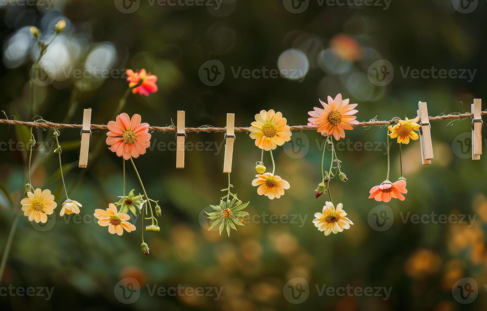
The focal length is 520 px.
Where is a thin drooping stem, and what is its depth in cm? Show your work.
Pixel: (144, 189)
Edges: (131, 156), (153, 224)
Apparent size = sqrt((153 - 131)**2 + (224 - 156)**2) = 71 px
Actual size ~ 7.7 cm
Depth = focal length * actual size / apparent size = 520 * 7.7 / 71 = 56.4 cm
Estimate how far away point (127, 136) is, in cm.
60.4
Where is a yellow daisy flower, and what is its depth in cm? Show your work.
Pixel: (331, 219)
Edges: (313, 219), (351, 220)
Apparent size = sqrt((351 - 313)**2 + (220 - 219)**2) = 38 px
Actual size ~ 4.7 cm
Depth = focal length * actual size / apparent size = 520 * 4.7 / 38 = 64.3 cm
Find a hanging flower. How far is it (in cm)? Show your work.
Pixel: (333, 117)
Edges: (307, 124), (358, 110)
Apparent size = sqrt((358 - 307)**2 + (124 - 110)**2) = 53 px
Actual size ~ 6.1 cm
Depth = focal length * actual size / apparent size = 520 * 6.1 / 53 = 59.8 cm
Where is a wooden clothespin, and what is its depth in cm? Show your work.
Pixel: (425, 134)
Edges: (422, 102), (427, 163)
Apparent size = sqrt((427 - 422)**2 + (163 - 102)**2) = 61 px
Actual size ~ 7.3 cm
Depth = focal length * actual size / apparent size = 520 * 7.3 / 61 = 62.2 cm
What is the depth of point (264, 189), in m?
0.638
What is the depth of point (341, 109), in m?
0.607
